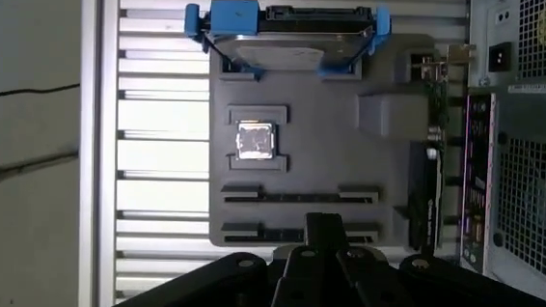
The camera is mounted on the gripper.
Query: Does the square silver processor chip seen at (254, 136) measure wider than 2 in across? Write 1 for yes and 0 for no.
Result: 0
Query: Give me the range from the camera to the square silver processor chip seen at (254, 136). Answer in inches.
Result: 13.9 in.
